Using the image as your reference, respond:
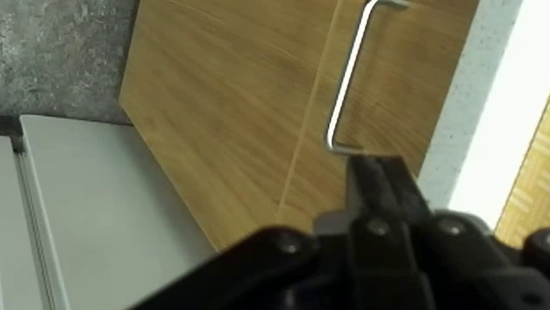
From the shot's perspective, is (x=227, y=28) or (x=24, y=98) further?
(x=24, y=98)

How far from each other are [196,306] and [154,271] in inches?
24.16

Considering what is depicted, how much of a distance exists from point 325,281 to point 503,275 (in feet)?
0.108

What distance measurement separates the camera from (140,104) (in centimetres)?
92.2

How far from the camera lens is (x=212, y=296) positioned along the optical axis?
0.348ft

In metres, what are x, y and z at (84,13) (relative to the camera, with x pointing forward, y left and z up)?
(1.073, 0.324, 0.241)

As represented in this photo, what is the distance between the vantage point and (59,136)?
102.2 cm

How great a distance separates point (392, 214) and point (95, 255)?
61.2cm

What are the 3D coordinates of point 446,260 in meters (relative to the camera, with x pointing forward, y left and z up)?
(0.119, -0.031, -0.019)

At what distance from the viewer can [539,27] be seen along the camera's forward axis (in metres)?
0.311

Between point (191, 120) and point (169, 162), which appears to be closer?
point (191, 120)

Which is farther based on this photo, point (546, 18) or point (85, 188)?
point (85, 188)

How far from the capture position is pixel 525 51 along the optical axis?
31.4 centimetres

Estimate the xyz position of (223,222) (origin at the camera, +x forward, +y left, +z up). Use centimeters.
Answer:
(62.2, 5.0, -6.5)

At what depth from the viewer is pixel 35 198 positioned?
0.828 m

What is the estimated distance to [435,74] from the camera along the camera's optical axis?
373 millimetres

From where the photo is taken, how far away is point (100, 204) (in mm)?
823

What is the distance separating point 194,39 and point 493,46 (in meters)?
0.492

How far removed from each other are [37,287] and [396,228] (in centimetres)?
58.2

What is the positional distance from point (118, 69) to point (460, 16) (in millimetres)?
864

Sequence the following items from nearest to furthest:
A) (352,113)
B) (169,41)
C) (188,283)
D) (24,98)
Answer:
(188,283) → (352,113) → (169,41) → (24,98)

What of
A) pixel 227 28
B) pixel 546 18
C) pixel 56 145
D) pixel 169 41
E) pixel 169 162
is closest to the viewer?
pixel 546 18

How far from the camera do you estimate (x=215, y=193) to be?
64.7cm
